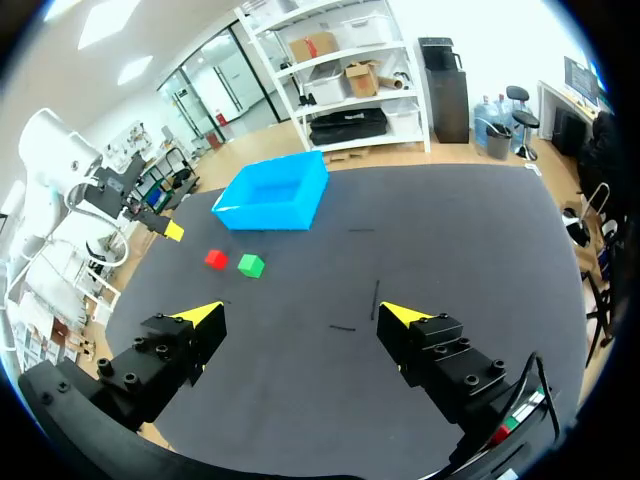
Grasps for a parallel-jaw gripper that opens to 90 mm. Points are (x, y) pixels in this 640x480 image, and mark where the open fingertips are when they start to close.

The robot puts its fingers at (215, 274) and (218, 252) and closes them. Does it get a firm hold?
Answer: Yes

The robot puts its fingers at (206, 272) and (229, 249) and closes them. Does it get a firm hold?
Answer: Yes

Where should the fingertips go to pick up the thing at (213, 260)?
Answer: [[208, 275], [227, 248]]

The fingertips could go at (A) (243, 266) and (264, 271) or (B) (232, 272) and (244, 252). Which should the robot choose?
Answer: A

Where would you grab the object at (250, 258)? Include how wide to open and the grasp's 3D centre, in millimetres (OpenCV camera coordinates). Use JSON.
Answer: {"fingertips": [[241, 285], [264, 252]], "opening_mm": 74, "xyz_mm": [-99, 63, 367]}

